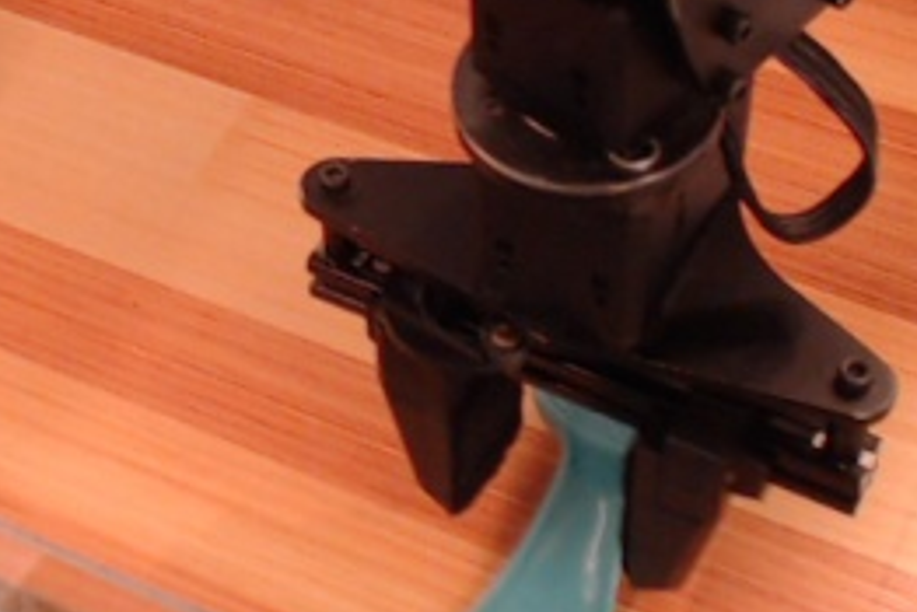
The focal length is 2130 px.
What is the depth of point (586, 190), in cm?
30.0
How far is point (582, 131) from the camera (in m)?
0.299
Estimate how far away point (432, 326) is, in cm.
36.0
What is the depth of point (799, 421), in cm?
34.5
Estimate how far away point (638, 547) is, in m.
0.369
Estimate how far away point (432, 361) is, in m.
0.361
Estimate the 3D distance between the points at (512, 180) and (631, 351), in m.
0.047
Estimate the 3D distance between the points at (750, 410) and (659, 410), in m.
0.015
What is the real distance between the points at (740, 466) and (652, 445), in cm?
1.8
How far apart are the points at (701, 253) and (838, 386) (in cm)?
3.2
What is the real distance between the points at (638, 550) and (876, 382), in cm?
6.2
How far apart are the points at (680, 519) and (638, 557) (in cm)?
2.1
